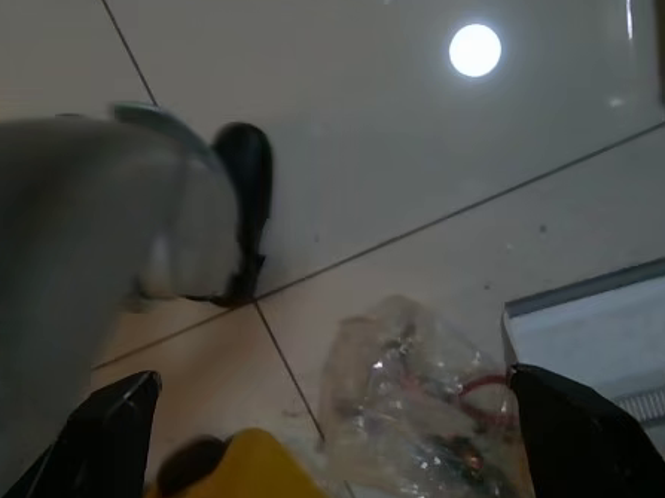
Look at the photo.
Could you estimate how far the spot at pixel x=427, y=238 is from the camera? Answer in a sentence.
Its depth is about 62.5 centimeters.
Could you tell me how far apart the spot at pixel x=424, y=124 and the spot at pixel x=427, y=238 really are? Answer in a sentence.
That's roughly 11.4 centimeters.
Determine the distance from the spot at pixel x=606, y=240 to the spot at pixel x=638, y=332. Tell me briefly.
Just about 9.4 centimeters.
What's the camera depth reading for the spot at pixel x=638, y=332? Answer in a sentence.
The camera is 59.2 centimeters from the spot at pixel x=638, y=332.
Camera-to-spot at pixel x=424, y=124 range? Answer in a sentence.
It's about 61.5 centimeters away.
